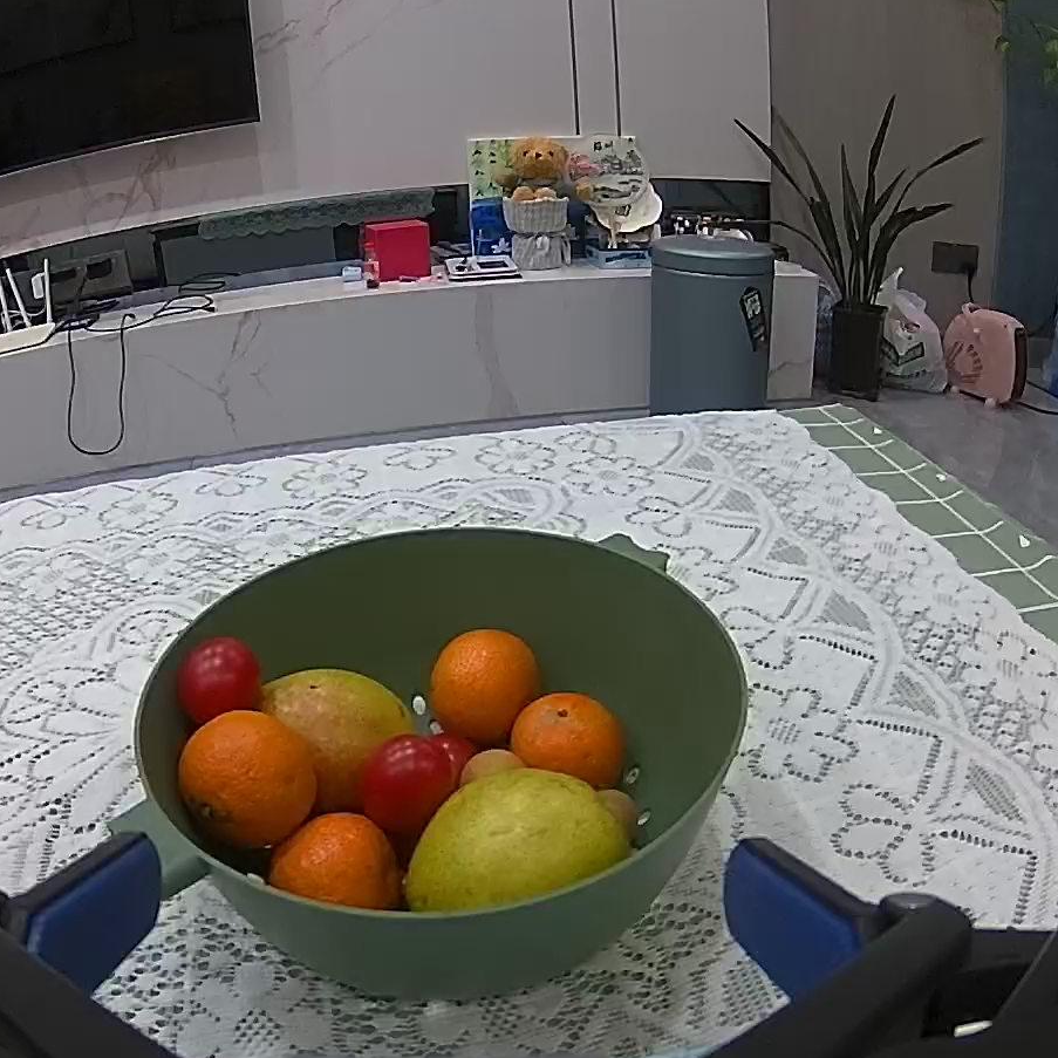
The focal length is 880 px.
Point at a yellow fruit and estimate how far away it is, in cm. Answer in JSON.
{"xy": [513, 837], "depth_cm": 24.6}
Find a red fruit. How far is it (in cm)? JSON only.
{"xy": [220, 677], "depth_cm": 29.0}
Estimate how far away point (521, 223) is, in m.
1.764
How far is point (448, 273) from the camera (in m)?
1.772
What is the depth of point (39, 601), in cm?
50.7
